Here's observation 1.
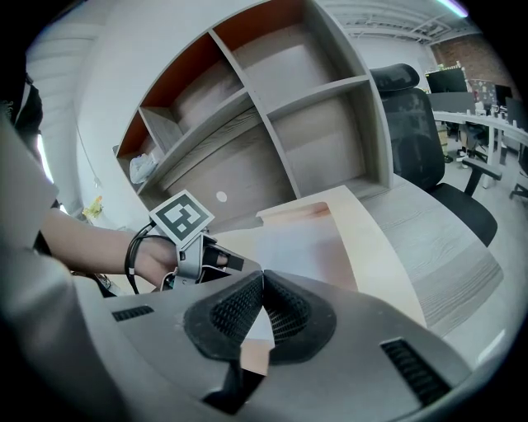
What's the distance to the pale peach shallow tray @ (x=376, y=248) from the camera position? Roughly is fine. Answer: 4 inches.
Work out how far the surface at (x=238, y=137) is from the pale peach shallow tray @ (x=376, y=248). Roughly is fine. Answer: 17 inches.
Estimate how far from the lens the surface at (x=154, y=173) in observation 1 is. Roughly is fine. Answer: 14 inches.
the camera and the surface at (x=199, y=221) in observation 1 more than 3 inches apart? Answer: Yes.
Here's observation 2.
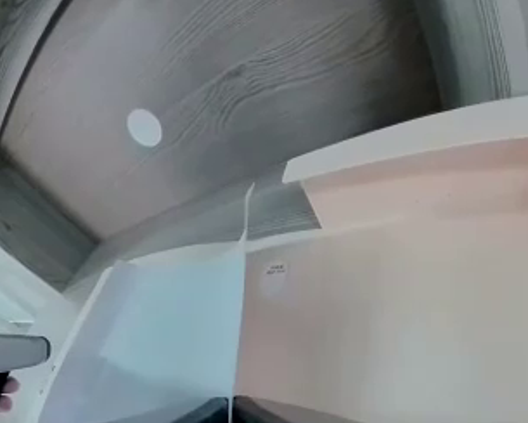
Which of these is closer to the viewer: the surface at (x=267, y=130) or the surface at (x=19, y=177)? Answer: The surface at (x=267, y=130).
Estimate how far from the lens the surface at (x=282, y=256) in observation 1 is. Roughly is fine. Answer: 10 inches.
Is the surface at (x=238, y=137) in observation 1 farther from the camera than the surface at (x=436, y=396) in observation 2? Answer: Yes.
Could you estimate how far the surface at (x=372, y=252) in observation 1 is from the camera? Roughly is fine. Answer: 4 inches.
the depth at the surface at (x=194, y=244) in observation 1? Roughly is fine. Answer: 5 inches.
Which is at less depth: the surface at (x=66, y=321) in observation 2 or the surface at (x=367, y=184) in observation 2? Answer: The surface at (x=367, y=184) in observation 2.
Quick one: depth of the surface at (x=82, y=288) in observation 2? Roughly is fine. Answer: 13 inches.
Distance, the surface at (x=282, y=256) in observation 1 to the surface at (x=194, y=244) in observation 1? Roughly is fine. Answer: 7 inches.
